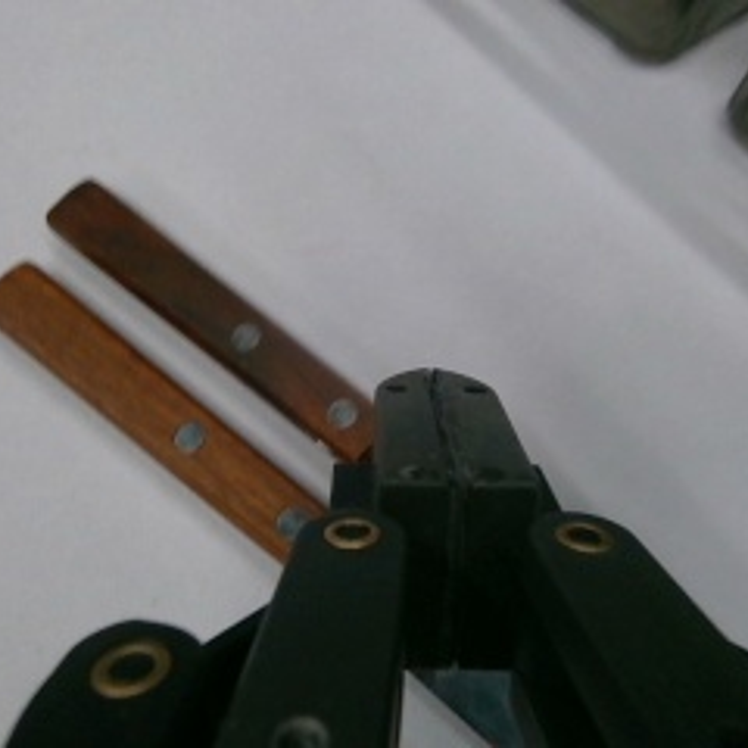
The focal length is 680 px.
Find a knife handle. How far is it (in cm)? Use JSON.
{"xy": [32, 310], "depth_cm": 14.4}
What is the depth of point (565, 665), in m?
0.06
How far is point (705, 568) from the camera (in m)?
0.13
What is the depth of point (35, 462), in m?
0.14
